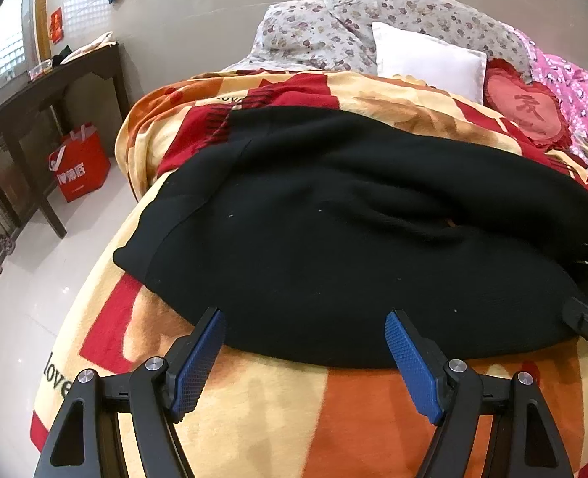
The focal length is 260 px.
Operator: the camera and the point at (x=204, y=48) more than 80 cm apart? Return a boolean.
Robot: true
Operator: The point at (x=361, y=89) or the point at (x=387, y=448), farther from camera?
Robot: the point at (x=361, y=89)
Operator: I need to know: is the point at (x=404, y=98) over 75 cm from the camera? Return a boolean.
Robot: false
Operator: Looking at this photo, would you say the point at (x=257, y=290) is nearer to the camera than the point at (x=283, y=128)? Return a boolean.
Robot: true
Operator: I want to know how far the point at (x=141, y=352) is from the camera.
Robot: ~15 cm
